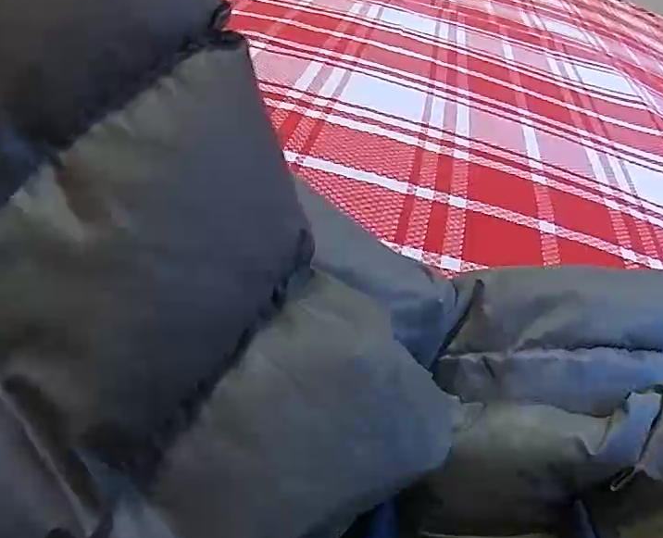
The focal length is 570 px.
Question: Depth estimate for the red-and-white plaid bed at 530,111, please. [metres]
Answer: Depth: 0.314 metres.

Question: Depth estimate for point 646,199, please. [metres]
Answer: Depth: 0.259 metres.

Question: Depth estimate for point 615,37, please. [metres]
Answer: Depth: 0.577 metres.

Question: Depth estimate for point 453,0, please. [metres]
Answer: Depth: 0.522 metres.

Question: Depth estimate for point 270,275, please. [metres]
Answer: Depth: 0.081 metres.

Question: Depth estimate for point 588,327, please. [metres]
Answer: Depth: 0.113 metres.

